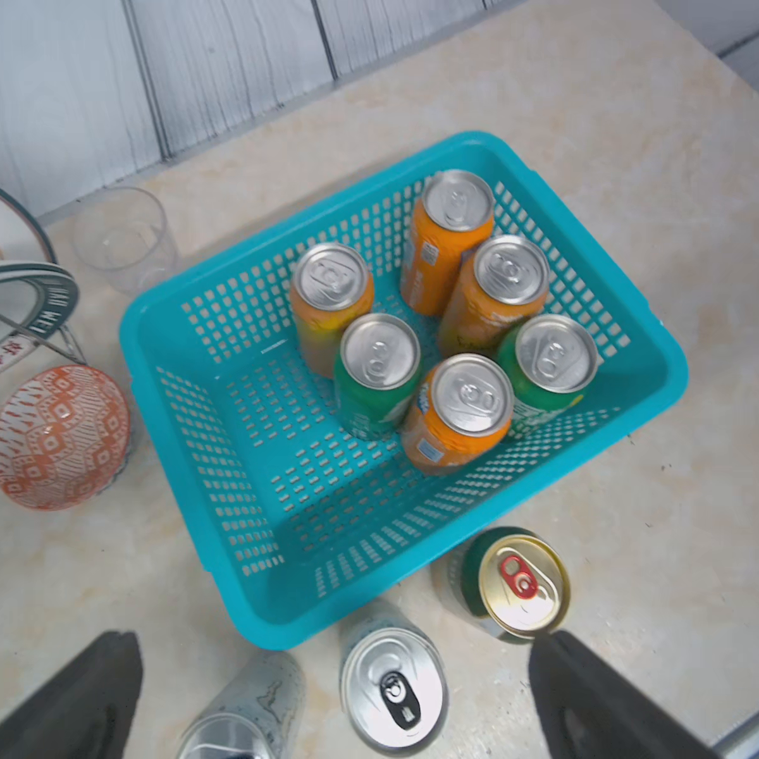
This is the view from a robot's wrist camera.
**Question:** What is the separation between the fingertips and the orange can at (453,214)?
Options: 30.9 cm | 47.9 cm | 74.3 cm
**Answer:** 30.9 cm

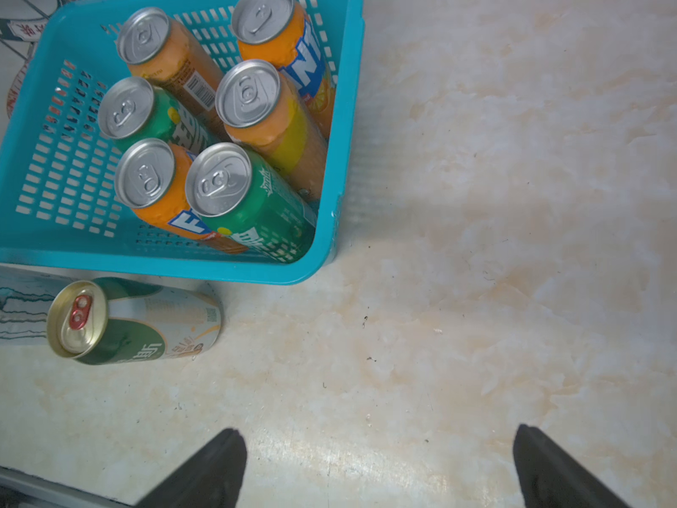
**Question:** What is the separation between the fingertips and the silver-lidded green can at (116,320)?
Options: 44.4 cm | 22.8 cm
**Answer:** 22.8 cm

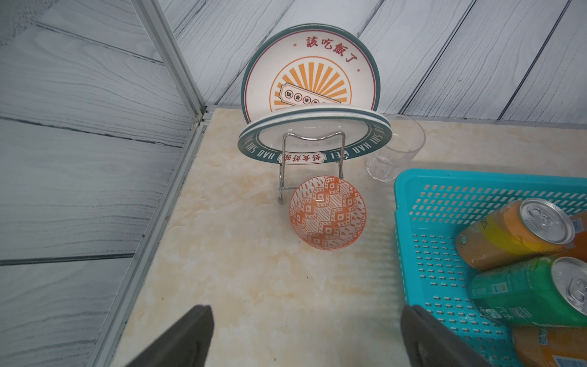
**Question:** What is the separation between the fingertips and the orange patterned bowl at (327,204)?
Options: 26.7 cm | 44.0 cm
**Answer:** 26.7 cm

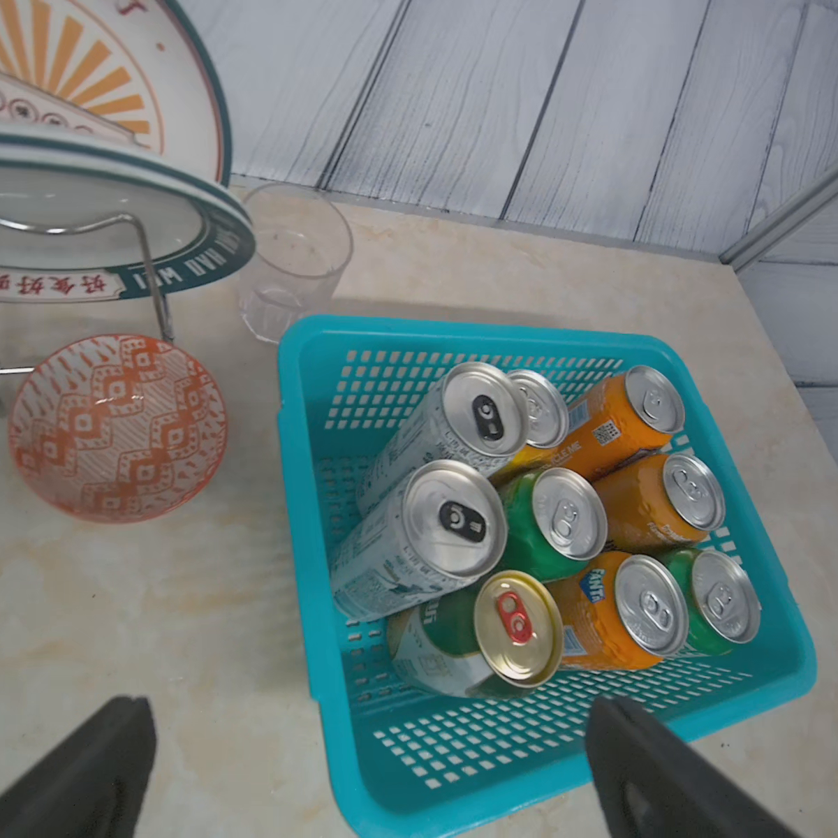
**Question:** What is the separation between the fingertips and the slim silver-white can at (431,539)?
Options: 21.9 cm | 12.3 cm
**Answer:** 12.3 cm

